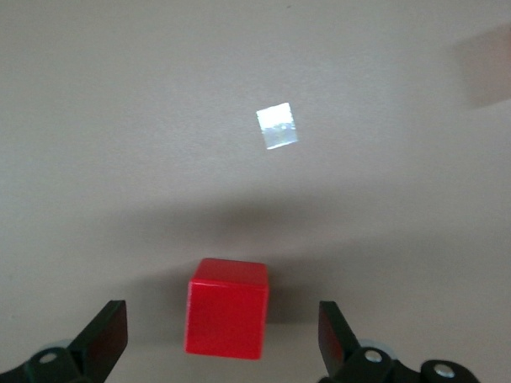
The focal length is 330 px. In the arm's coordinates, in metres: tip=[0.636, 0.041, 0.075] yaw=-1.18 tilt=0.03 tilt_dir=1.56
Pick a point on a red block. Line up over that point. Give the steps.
Red block: pixel (227, 295)
Where the gripper would land: (229, 277)
Error right in the image: about -0.001 m
Error up in the image: about -0.008 m
Image right, in the arm's axes = (cos(yaw), sin(yaw)) = (cos(-1.18), sin(-1.18)) = (0.381, -0.925)
Image up, in the arm's axes = (-sin(yaw), cos(yaw)) = (0.925, 0.381)
Move = error right * image right + error up * image up = -0.001 * (0.381, -0.925) + (-0.008) * (0.925, 0.381) = (-0.008, -0.002) m
Target = tip + move = (0.636, 0.041) + (-0.008, -0.002) = (0.628, 0.039) m
Distance to move = sqrt((-0.008)^2 + (-0.002)^2) = 0.008 m
Lined up before moving (within 0.02 m)? 0.008 < 0.02, so yes
